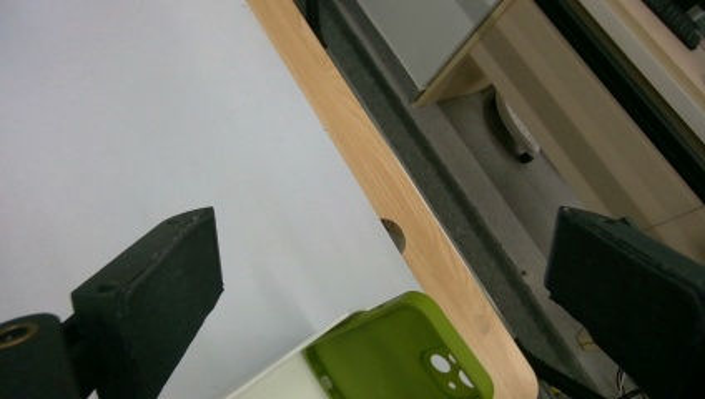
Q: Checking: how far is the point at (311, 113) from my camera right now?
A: around 43.8cm
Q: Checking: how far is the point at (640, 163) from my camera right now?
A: around 104.1cm
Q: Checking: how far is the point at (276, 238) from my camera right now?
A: around 34.3cm
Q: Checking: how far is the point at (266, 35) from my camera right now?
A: around 46.7cm
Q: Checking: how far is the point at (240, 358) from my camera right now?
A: around 28.2cm
